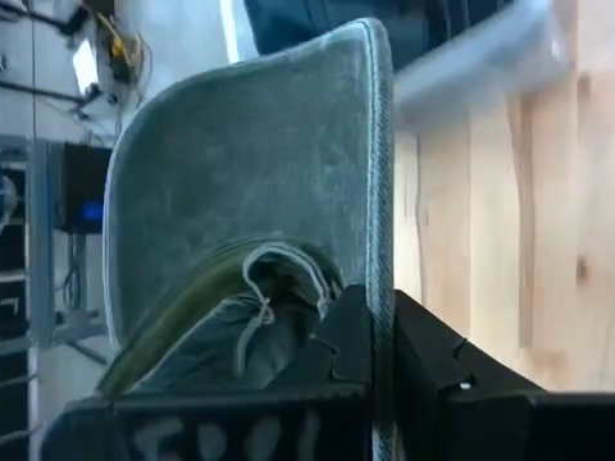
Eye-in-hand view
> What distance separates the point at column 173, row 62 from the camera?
245.4 cm.
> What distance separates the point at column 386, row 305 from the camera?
9.0 cm.
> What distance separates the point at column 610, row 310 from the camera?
29.8 cm.
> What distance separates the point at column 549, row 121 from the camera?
33.0 cm.
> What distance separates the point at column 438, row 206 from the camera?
40.2 cm.
